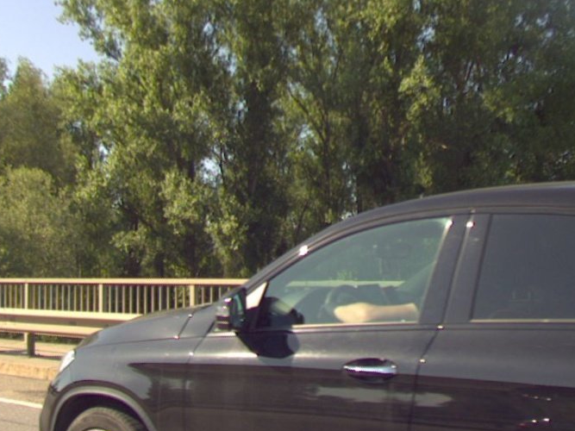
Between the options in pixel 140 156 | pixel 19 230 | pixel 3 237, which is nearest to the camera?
pixel 3 237

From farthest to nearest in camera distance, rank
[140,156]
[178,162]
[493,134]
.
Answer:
[178,162], [140,156], [493,134]

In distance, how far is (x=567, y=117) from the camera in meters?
60.5

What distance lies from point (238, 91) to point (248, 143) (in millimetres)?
3589

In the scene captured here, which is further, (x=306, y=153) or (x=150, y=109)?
(x=306, y=153)

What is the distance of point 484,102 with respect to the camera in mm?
60135

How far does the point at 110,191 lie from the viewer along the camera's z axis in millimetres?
65475

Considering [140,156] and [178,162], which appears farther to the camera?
[178,162]

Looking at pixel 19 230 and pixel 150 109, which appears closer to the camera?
pixel 19 230

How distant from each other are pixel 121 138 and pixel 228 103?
36.0 ft

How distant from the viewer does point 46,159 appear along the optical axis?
4185cm

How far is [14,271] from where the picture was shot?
84.0ft

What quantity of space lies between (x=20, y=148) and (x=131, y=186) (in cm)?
2268

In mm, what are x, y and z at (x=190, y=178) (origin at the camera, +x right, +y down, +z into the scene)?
(-7866, -2875, 68978)

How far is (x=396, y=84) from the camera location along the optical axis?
52531mm

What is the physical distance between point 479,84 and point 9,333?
184ft

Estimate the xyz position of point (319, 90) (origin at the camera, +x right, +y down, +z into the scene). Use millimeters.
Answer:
(1969, -7676, 54851)

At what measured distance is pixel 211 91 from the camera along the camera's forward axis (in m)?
58.8

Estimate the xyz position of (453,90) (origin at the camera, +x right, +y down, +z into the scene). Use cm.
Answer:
(1275, -930, 6730)

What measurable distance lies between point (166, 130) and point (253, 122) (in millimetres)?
7660

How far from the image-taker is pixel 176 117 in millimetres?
59272

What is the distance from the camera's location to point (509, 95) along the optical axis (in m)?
53.0

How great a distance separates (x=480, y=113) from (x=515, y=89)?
2.81m
